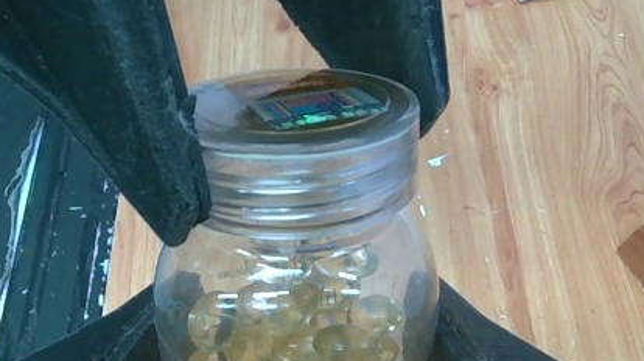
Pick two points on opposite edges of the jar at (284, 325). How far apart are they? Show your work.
Real span ≈ 4.4 cm
Edges: (157, 325), (433, 325)
Span in the image = 433 − 157 = 276 px
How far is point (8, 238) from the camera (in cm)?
40.2
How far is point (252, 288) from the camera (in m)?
0.09
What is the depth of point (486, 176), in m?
0.43
